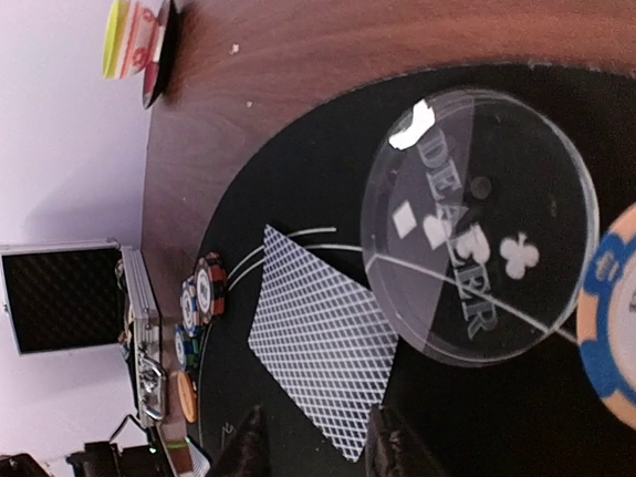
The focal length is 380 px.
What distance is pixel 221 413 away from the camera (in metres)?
0.234

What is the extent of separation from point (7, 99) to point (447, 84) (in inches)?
25.72

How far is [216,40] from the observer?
9.92 inches

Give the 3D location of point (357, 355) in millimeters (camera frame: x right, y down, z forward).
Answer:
(13, 37, 116)

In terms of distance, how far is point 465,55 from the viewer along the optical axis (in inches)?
3.27

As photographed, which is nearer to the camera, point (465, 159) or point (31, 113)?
point (465, 159)

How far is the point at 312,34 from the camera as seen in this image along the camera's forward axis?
14.2cm

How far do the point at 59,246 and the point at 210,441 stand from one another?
420 millimetres

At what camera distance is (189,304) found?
0.248m

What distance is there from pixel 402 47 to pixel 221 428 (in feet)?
0.828

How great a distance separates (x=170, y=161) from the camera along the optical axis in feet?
1.180

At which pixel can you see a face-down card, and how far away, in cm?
[325, 366], 13.1 cm

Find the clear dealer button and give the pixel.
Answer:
(475, 228)

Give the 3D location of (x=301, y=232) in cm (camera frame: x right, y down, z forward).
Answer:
(-0.6, -0.2, 14.4)

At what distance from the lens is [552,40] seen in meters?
0.063

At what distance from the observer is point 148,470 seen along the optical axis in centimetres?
47.0

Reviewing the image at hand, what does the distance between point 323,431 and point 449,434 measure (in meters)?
0.061

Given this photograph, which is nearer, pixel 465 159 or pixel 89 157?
pixel 465 159

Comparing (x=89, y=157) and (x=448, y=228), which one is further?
(x=89, y=157)
